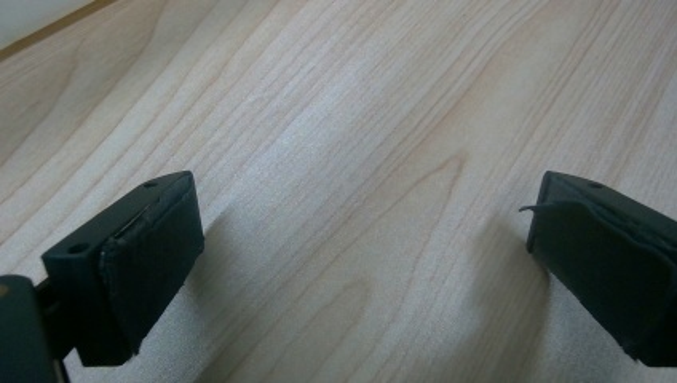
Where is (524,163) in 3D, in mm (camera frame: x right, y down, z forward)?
(57, -9, 106)

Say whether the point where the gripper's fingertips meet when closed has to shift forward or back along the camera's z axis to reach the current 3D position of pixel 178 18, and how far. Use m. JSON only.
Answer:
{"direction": "forward", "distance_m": 0.018}

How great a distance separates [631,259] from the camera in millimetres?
60

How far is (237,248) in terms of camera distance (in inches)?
3.76

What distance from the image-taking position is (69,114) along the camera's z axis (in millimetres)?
113

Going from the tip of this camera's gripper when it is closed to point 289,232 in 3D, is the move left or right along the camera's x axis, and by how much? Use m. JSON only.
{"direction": "left", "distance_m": 0.024}

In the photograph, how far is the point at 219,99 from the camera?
0.115m

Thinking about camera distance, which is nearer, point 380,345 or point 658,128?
point 380,345

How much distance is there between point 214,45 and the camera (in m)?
0.125

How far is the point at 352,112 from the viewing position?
11.3 cm

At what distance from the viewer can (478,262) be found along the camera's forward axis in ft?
0.308

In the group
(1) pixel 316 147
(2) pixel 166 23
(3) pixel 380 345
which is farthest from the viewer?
(2) pixel 166 23

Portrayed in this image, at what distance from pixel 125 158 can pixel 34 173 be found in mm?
27

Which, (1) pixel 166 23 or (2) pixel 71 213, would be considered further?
(1) pixel 166 23

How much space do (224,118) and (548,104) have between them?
10.7cm

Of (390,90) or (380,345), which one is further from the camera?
(390,90)

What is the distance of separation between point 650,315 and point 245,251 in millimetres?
87

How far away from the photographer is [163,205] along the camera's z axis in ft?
0.229

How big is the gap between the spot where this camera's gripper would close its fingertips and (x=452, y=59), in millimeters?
58

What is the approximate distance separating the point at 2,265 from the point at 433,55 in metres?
0.146

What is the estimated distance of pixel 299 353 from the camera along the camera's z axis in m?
0.085

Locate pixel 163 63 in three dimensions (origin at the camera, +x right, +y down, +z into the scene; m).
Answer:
(-0.062, -0.045, 0.121)

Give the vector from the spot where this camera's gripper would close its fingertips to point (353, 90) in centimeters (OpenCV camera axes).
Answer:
(-0.5, -3.6, 0.5)

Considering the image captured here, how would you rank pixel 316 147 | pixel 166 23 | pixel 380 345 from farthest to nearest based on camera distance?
pixel 166 23
pixel 316 147
pixel 380 345

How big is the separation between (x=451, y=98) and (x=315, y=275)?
73 mm

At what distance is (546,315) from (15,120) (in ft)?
0.557

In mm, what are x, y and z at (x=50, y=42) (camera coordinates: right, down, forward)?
(-105, -54, 125)
